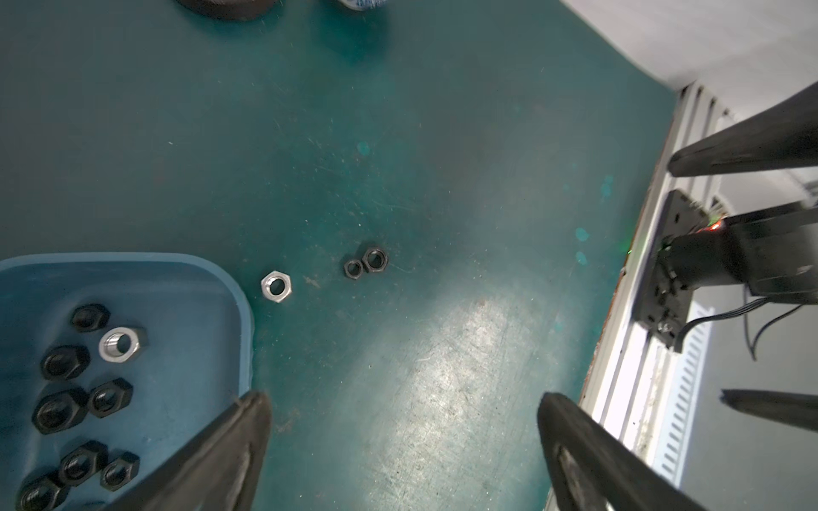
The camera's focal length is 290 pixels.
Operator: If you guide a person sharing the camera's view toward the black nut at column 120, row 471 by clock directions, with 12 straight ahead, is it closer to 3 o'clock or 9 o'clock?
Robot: 9 o'clock
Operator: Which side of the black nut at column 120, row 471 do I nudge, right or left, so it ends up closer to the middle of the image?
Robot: Left
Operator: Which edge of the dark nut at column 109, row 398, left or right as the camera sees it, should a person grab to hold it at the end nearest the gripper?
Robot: Right
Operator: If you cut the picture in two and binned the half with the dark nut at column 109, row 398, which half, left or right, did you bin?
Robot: Left
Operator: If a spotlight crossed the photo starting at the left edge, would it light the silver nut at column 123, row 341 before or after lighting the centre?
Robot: Before
